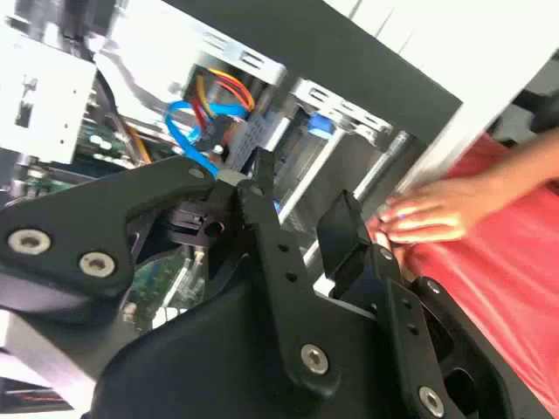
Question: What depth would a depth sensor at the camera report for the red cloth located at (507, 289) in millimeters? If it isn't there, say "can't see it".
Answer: 589 mm.

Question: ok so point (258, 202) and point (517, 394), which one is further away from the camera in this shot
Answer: Point (258, 202).

